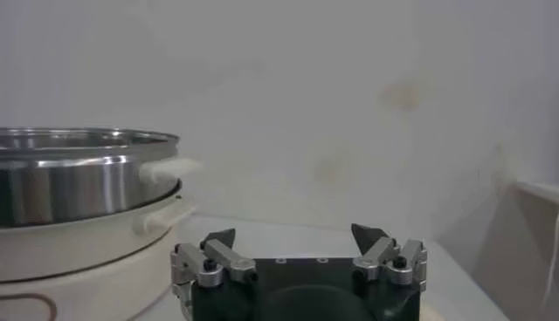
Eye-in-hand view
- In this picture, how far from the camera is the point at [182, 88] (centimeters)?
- 69.7 cm
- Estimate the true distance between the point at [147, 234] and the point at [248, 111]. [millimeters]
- 396 mm
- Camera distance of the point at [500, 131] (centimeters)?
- 61.6 cm
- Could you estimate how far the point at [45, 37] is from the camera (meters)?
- 0.730 m
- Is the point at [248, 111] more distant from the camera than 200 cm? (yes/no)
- no
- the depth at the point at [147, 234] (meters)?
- 0.359 m
